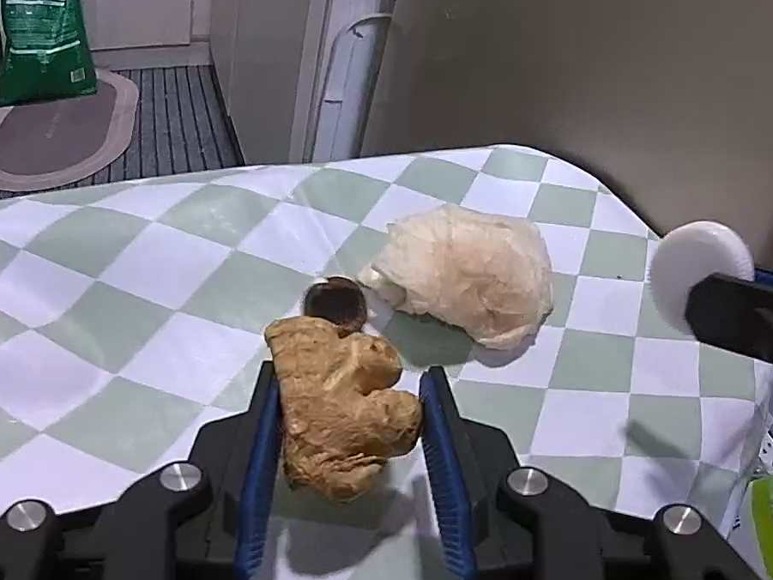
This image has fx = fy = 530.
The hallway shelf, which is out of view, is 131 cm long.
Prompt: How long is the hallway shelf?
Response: 131 cm

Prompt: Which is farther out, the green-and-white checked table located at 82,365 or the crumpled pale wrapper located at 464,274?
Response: The crumpled pale wrapper sits farther back.

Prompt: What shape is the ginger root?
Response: It is irregular and knobbly, with rounded lumps.

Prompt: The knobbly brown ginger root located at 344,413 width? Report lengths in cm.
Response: Just about 2.7 cm.

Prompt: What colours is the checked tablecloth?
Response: Pale green and white

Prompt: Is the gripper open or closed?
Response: It is closed on an object held between its fingers.

